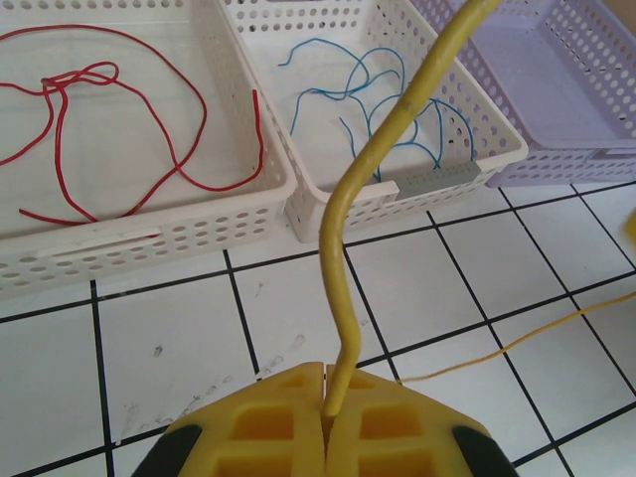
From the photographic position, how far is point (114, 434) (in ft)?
0.80

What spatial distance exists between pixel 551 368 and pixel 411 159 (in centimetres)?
23.3

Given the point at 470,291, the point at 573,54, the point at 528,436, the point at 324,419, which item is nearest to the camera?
the point at 324,419

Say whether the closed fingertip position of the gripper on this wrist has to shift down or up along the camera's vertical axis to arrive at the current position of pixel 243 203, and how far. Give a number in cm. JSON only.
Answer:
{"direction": "up", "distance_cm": 5.9}

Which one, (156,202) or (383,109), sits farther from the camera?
(383,109)

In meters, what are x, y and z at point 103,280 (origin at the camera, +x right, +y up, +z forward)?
(-0.158, -0.030, 0.292)

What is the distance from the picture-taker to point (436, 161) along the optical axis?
42.0 centimetres

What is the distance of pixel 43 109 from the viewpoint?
35.5 centimetres

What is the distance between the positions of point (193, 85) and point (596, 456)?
1.581ft

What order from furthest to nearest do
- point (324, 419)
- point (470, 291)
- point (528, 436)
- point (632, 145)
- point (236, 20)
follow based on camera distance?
point (236, 20)
point (632, 145)
point (470, 291)
point (528, 436)
point (324, 419)

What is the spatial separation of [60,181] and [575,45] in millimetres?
677

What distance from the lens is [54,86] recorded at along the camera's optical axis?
0.37 meters

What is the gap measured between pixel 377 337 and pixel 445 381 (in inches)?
2.44

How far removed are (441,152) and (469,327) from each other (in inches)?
7.50

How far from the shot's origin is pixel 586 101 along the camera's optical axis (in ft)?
1.77

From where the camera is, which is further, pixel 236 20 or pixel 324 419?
pixel 236 20

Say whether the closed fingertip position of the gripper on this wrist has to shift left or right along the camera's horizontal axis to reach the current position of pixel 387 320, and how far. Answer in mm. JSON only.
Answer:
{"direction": "right", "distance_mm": 56}

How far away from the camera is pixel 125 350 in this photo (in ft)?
0.89

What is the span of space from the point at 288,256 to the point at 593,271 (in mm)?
308

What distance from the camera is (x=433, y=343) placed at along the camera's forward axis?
0.32m

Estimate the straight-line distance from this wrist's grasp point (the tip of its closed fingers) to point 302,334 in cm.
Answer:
21.1

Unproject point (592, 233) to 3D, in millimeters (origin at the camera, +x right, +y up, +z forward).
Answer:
(297, 8, 418)

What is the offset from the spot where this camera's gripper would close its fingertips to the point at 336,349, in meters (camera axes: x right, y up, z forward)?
(0.014, -0.049, 0.206)

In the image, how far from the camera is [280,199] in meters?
0.26

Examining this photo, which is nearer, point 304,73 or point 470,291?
point 470,291

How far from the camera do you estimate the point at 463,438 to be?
0.06m

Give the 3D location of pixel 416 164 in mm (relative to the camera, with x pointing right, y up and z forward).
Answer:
(106, 80, 415)
